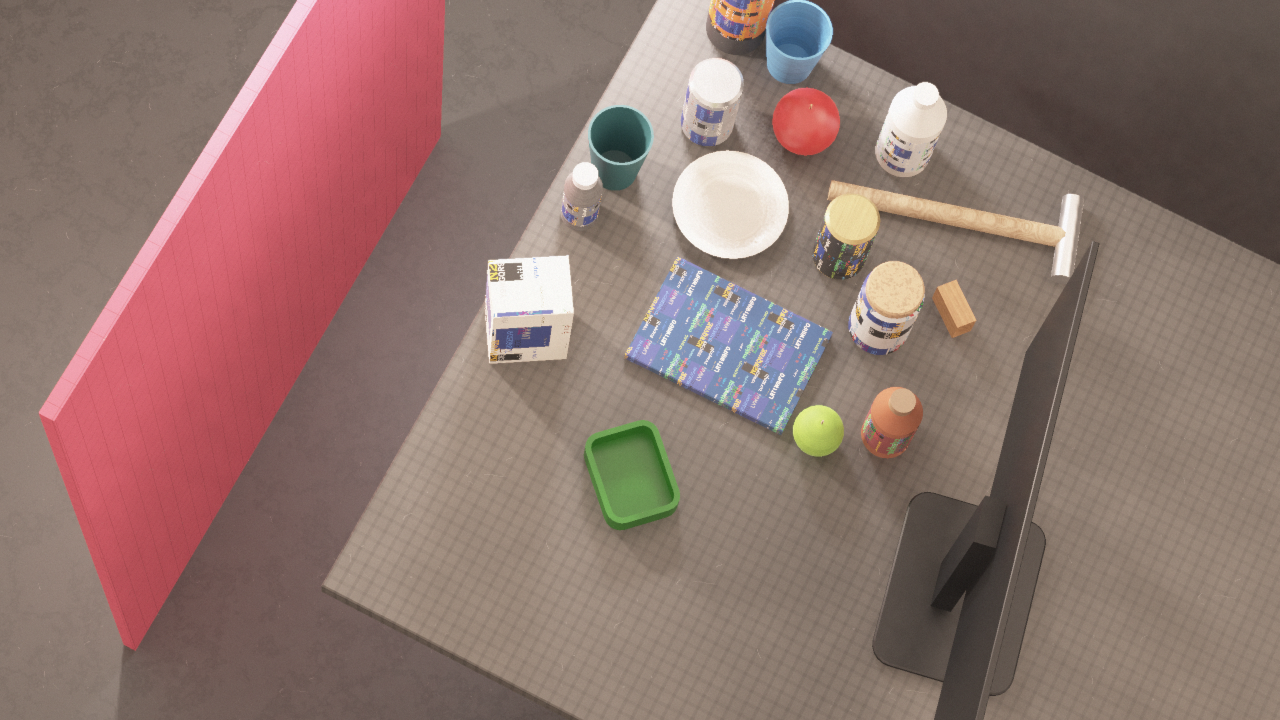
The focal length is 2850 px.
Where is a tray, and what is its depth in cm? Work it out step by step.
Location: (631, 475)
Edge pixels: (615, 427), (647, 522)
Size in pixels = √((647 - 615)² + (522 - 427)²) = 100 px
Physical size ≈ 12.3 cm
Distance = focal length × physical size / size in pixels = 2850 × 12.3 / 100 = 350.6 cm
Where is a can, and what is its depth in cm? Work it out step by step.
Location: (712, 102)
Edge pixels: (686, 95), (737, 108)
Size in pixels = √((737 - 686)² + (108 - 95)²) = 53 px
Physical size ≈ 6.4 cm
Distance = focal length × physical size / size in pixels = 2850 × 6.4 / 53 = 344.2 cm
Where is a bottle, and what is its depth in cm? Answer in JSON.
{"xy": [581, 197], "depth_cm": 340.0}
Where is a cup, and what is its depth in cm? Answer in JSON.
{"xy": [796, 40], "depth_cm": 358.4}
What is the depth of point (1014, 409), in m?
3.319
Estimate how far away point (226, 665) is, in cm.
417.5
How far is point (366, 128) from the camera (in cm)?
396.7
